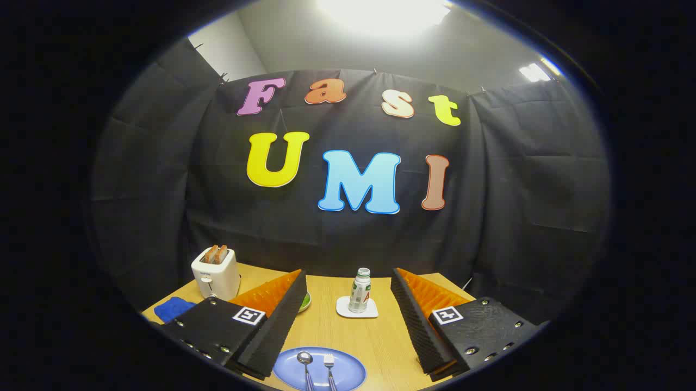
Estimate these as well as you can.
Camera distance of point (423, 105)? I need it in inches. Format: JSON
Answer: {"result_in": 28}
Camera distance of point (500, 181)? I need it in inches. Format: JSON
Answer: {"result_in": 26}
Camera distance of point (362, 228)? I need it in inches. Format: JSON
Answer: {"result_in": 29}
